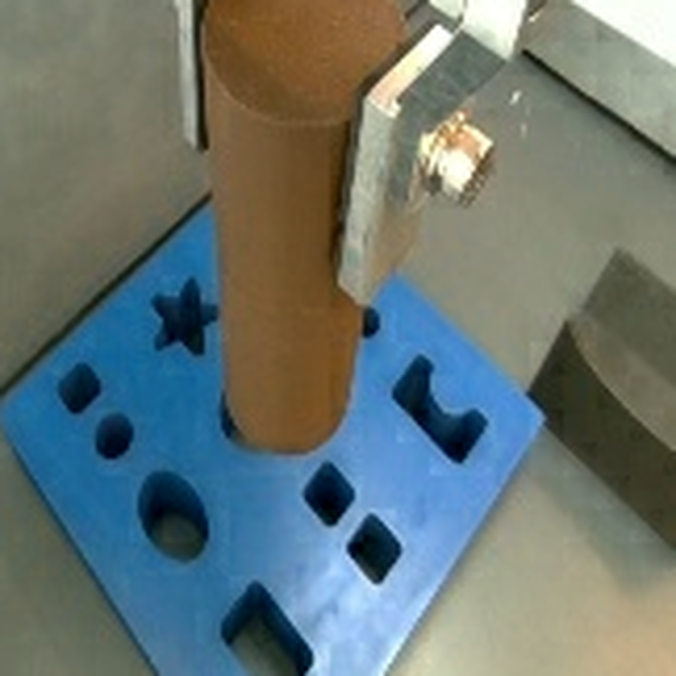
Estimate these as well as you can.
In terms of distance to the camera, which is greater: the surface at 156,2 or the blue block near 273,569? Reply in plain English.
=> Farther: the surface at 156,2
What distance is the surface at 152,448 from the camera at? Reply in plain English.
=> 14.5 inches.
I need the depth offset of the surface at 14,219 relative to the surface at 290,198, please. Reply in plain English.
=> The surface at 14,219 sits 11.4 inches further back.
